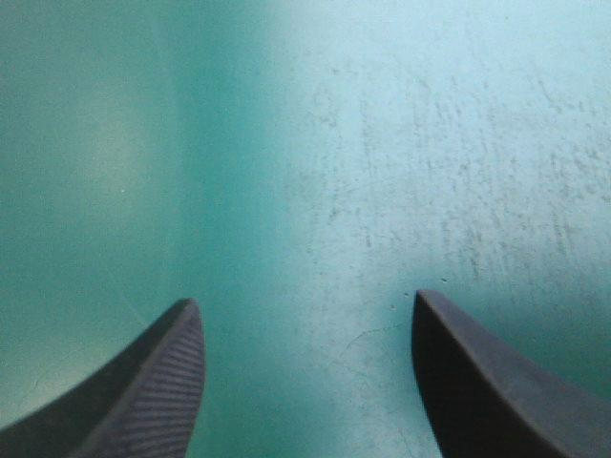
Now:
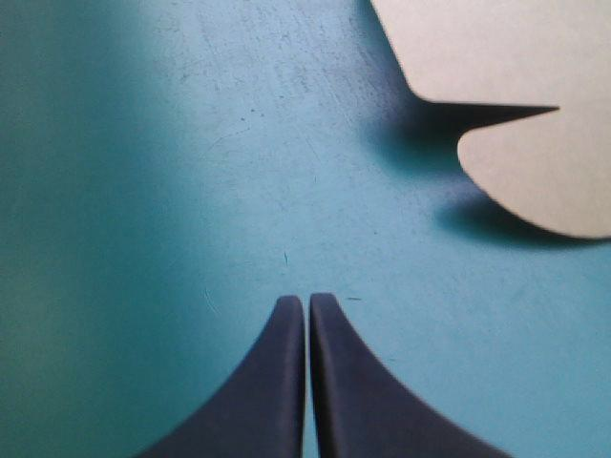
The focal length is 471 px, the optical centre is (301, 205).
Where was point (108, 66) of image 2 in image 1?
[249, 172]
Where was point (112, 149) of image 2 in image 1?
[242, 317]
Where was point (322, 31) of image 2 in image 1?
[512, 169]
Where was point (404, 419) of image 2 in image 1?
on the gripper
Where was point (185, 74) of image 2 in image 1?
[334, 210]
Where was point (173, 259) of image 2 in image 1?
out of view
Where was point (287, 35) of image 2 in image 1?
[467, 167]
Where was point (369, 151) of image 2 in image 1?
hidden
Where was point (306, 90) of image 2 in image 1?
[475, 276]
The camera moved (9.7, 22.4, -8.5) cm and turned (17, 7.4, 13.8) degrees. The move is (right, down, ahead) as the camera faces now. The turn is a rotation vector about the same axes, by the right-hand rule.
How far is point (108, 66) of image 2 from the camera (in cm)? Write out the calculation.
Same point in image 1: (249, 172)
Lens distortion: small
With the camera's turn undone = (249, 172) rotated by (-17, -7.4, -13.8) degrees = (195, 335)
Parallax in y = 335 - 66 = 269 px
Pixels from centre = 335 - 205 = 130 px
Depth = (focal length × move down - pixels from centre × move ahead) / parallax = (471 × 22.4 - 130 × (-8.5)) / 269 = (10550.4 - (-1105)) / 269 = 11655.4 / 269 = 43.3 cm
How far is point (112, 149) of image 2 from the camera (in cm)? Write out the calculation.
Same point in image 1: (242, 317)
Lens distortion: small
With the camera's turn undone = (242, 317) rotated by (-17, -7.4, -13.8) degrees = (219, 506)
Parallax in y = 506 - 149 = 357 px
Pixels from centre = 506 - 205 = 301 px
Depth = (focal length × move down - pixels from centre × move ahead) / parallax = (471 × 22.4 - 301 × (-8.5)) / 357 = (10550.4 - (-2558.5)) / 357 = 13108.9 / 357 = 36.7 cm
